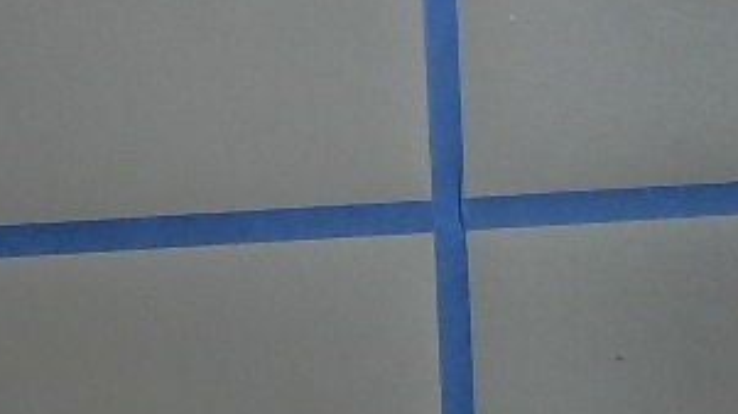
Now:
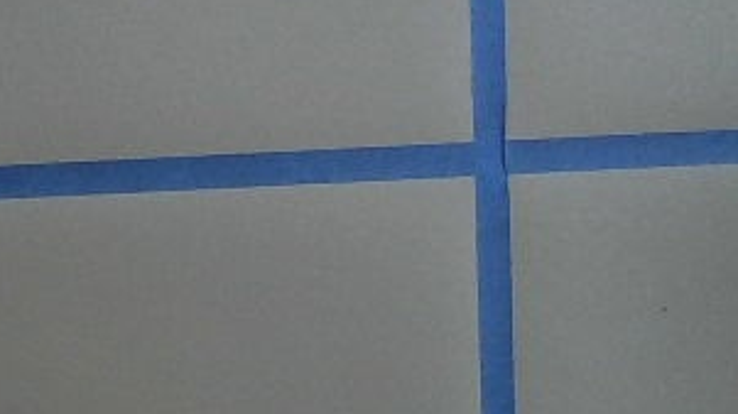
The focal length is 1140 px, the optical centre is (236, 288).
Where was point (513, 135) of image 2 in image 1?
[470, 193]
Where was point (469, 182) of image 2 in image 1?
[429, 238]
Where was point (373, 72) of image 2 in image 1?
[335, 133]
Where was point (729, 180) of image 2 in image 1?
[679, 233]
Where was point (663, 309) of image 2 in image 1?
[618, 359]
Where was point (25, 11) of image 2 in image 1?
[0, 78]
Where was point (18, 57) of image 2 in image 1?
out of view
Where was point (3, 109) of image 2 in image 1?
out of view
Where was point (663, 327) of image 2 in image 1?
[618, 376]
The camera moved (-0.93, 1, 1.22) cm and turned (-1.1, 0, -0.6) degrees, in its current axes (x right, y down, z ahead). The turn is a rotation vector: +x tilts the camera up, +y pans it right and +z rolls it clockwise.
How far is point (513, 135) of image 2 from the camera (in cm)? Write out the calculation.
Same point in image 1: (470, 193)
Lens distortion: small
Corrected for the turn = (470, 193) rotated by (1.1, 0, 0.6) degrees = (472, 173)
Parallax in x = 472 - 513 = -41 px
Pixels from centre = 472 - 236 = 236 px
Depth = (focal length * move right - pixels from centre * move ahead) / parallax = (1140 * (-0.93) - 236 * 1.22) / (-41) = (-1060.2 - 287.92) / (-41) = -1348.12 / (-41) = 32.9 cm
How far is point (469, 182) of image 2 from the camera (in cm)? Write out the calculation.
Same point in image 1: (429, 238)
Lens distortion: small
Corrected for the turn = (429, 238) rotated by (1.1, 0, 0.6) degrees = (430, 218)
Parallax in x = 430 - 469 = -39 px
Pixels from centre = 430 - 236 = 194 px
Depth = (focal length * move right - pixels from centre * move ahead) / parallax = (1140 * (-0.93) - 194 * 1.22) / (-39) = (-1060.2 - 236.68) / (-39) = -1296.88 / (-39) = 33.3 cm
